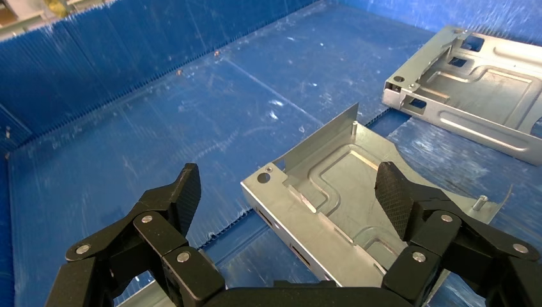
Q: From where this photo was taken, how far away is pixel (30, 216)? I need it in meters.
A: ~0.20 meters
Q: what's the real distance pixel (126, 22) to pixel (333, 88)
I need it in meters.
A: ~0.20 meters
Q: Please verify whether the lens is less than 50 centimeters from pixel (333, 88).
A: yes
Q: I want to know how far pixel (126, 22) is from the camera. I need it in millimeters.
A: ~250 millimeters
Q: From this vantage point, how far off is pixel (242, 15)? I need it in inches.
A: ~12 inches
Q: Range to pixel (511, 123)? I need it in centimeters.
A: ~20 centimeters
